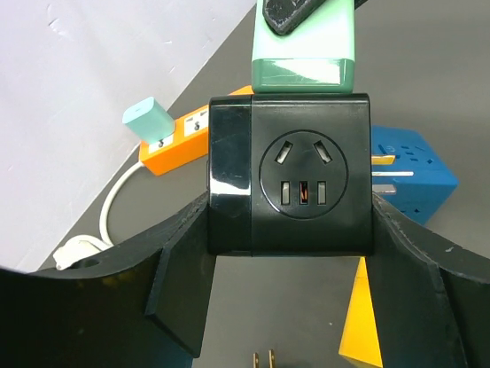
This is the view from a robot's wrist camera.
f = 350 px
**Question:** From the camera's view, is the claim 'the black cube socket is not right of the orange socket strip' mistaken?
**Answer:** yes

**Question:** To focus on the orange socket strip instead of the black cube socket, should a photographer set the lens farther or nearer?
**Answer:** farther

**Question:** If a box is put right beside the orange socket strip on its left-hand side in the picture, is it horizontally closer to the teal plug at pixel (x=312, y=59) than the orange socket strip is?
**Answer:** no

**Question:** If a ripple spread out evenly in all directions from the camera, which object would it pass first, the orange socket strip or the teal plug?
**Answer:** the teal plug

